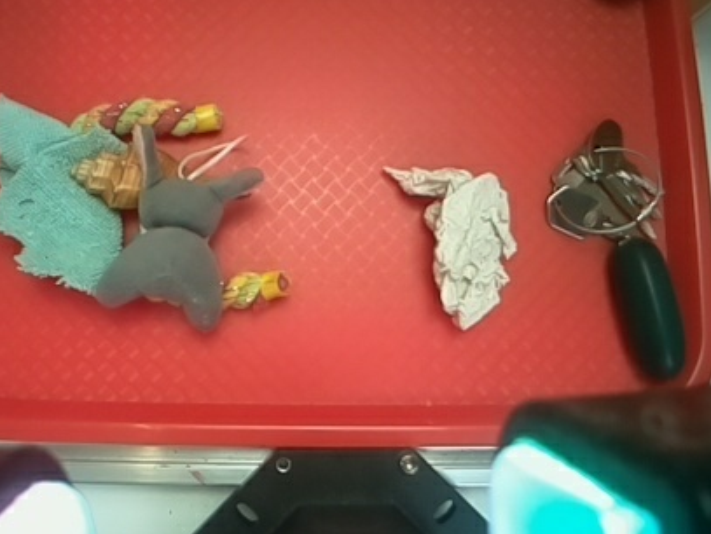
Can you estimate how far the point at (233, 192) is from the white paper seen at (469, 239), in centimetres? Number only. 11.0
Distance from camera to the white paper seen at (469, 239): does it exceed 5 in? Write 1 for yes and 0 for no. 1
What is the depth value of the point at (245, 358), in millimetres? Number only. 277
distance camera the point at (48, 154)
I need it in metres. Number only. 0.251
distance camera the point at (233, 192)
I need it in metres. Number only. 0.260
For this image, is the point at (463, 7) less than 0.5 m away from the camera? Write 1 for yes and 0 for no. 1
